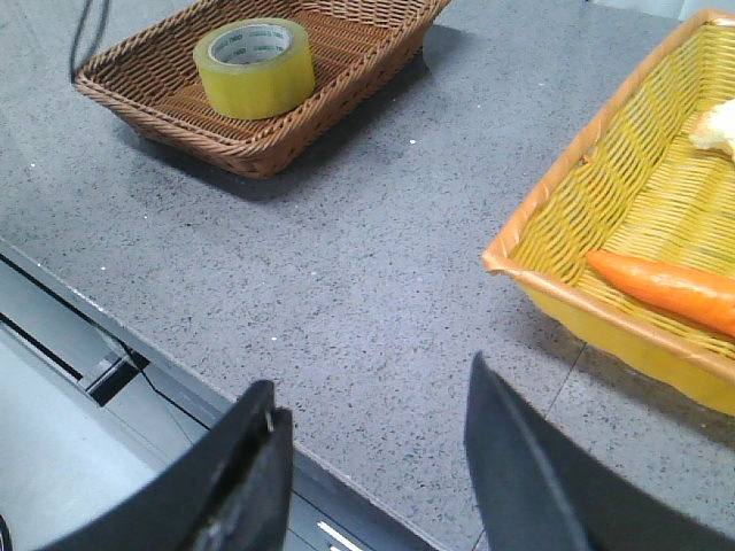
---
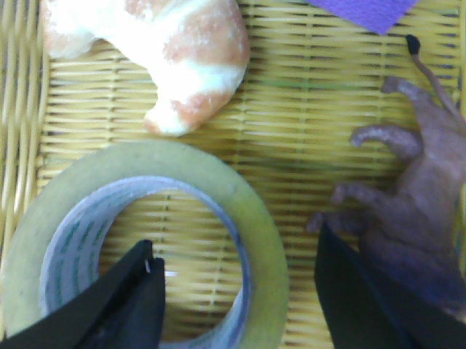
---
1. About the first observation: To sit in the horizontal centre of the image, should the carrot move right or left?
left
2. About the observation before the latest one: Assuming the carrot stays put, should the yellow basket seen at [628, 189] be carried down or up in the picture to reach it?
down
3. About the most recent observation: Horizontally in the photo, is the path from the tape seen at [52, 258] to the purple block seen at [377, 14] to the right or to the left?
right
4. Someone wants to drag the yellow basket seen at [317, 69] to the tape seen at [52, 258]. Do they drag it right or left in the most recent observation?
left
